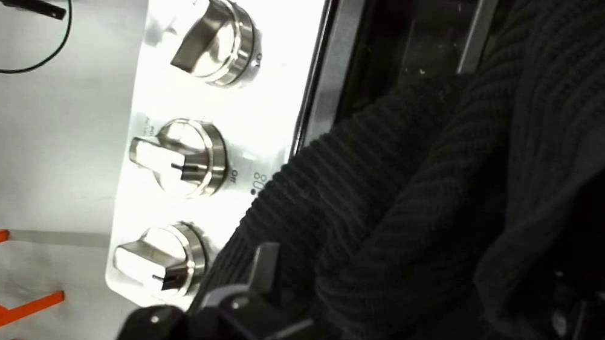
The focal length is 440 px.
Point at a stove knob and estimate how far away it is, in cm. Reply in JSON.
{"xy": [161, 260], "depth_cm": 26.7}
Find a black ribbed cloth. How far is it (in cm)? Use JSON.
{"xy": [472, 206], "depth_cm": 15.8}
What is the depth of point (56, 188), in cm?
144.5
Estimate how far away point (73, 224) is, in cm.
145.6
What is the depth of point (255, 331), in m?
0.10
